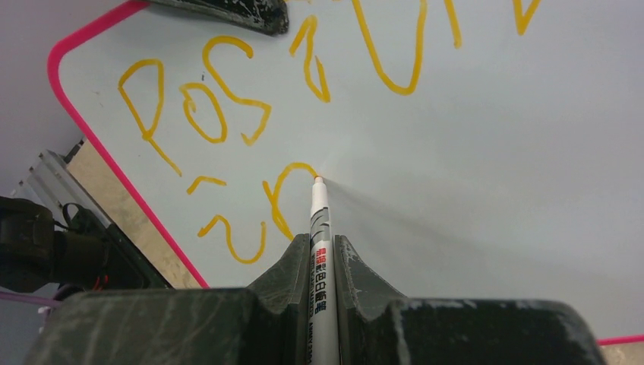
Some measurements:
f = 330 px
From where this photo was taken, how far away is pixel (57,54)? ~14.9 cm
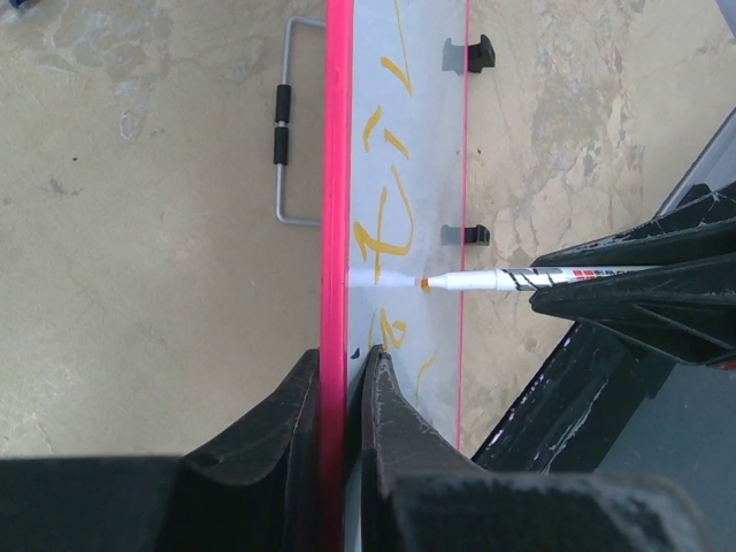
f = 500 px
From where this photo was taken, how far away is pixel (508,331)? ~44.1 cm
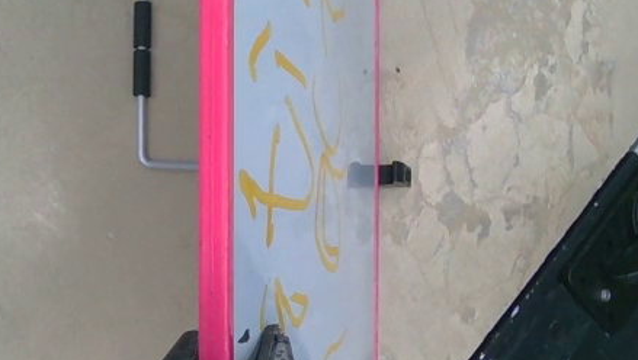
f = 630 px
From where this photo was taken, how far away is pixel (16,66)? ~33.7 cm
